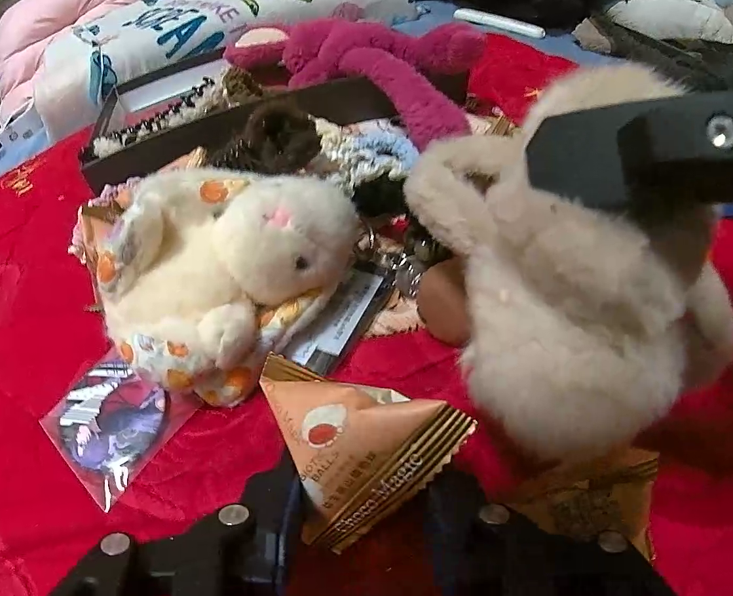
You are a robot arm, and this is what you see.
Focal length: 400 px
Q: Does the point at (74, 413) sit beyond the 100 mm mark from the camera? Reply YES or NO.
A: YES
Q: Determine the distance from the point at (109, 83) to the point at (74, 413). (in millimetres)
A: ~447 mm
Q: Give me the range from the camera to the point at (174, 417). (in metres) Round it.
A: ~0.14 m
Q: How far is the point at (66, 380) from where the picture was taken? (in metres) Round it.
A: ~0.15 m
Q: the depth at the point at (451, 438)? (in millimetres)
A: ~85 mm
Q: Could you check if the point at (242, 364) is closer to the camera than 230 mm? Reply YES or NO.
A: YES
